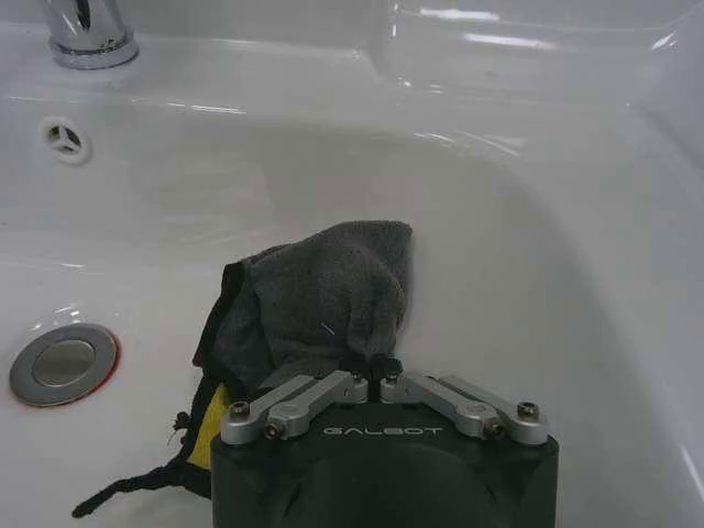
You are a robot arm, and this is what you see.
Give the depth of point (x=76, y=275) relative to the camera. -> 0.311 metres
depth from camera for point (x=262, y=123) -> 0.254 metres
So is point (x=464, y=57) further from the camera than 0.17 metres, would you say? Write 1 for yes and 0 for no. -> 1
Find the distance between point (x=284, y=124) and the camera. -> 0.254 metres
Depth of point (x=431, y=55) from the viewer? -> 0.294 metres
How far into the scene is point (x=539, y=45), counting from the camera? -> 0.295 metres
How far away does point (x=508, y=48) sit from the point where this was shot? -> 0.296 metres
